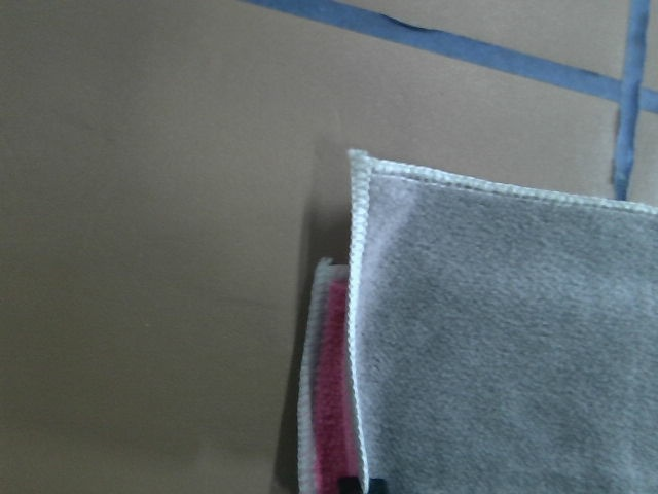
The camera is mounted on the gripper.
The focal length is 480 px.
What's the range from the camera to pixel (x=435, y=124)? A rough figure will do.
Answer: 19 centimeters
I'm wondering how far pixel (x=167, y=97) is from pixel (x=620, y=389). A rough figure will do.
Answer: 21 centimeters
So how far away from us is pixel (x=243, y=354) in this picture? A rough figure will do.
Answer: 17 centimeters
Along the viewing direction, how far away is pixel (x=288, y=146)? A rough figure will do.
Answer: 18 centimeters
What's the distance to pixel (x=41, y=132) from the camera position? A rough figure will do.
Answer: 16 centimeters
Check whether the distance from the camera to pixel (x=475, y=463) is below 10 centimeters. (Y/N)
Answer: N
